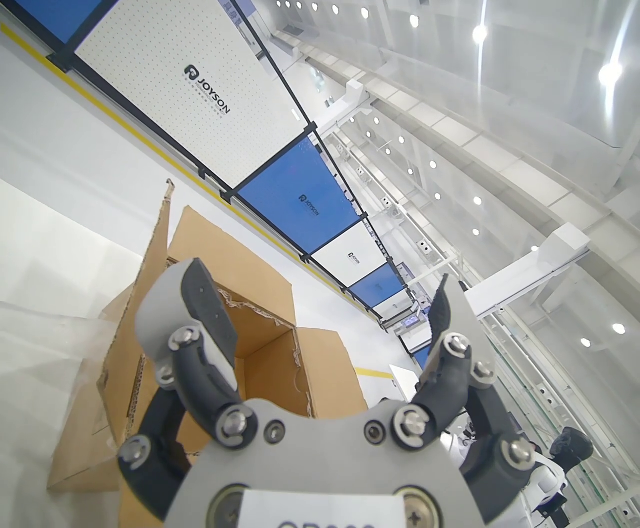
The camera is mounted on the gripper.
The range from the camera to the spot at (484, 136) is 7.32 m.
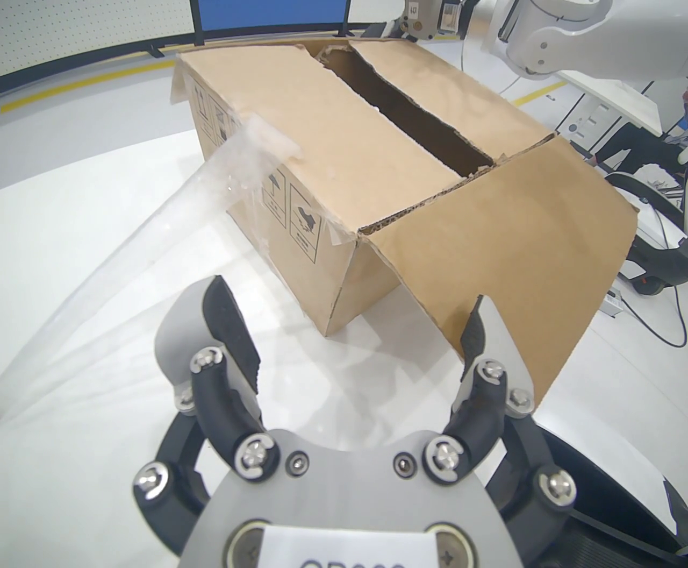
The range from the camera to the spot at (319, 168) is 0.16 m.
